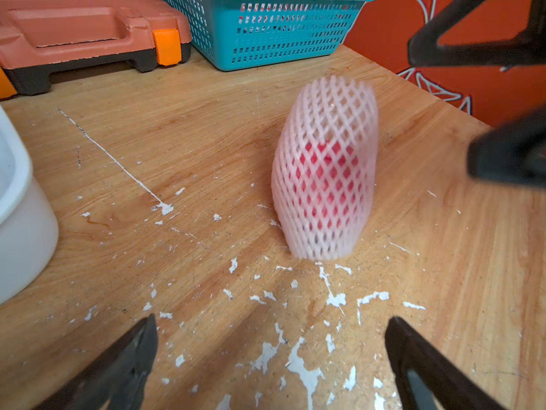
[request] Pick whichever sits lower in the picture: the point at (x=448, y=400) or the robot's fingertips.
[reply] The point at (x=448, y=400)
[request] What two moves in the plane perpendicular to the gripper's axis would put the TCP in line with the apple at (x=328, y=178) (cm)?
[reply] 3.7 centimeters to the right, 3.0 centimeters up
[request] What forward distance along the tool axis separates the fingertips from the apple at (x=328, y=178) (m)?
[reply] Around 0.080 meters
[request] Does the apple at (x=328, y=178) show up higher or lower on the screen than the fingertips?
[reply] Higher
